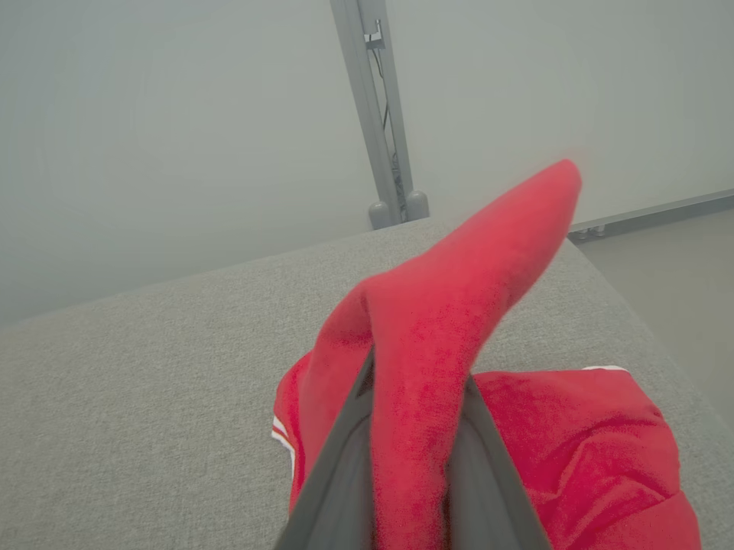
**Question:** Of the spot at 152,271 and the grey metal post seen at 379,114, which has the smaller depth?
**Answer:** the grey metal post seen at 379,114

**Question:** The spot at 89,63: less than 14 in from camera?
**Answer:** no

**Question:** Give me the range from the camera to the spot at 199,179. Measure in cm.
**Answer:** roughly 63.1 cm

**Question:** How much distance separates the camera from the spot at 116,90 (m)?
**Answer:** roughly 0.544 m

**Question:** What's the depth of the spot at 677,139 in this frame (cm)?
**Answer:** roughly 60.1 cm

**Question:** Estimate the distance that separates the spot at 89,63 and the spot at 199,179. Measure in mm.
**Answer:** roughly 186 mm

